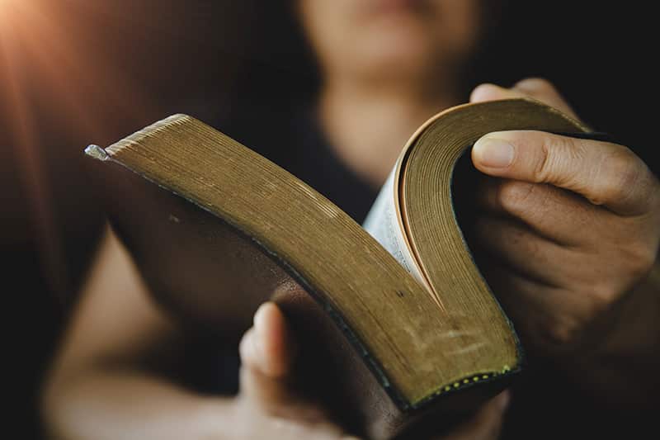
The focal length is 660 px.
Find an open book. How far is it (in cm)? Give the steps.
Location: (329, 264)
Edges: (90, 153), (515, 334)
Apparent size = √((515 - 90)² + (334 - 153)²) = 462 px
Real size ≈ 17.0 cm
Distance = focal length · real size / apparent size = 660 · 17.0 / 462 = 24.3 cm
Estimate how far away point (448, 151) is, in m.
0.267
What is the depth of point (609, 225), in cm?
30.6
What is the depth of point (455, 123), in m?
0.271
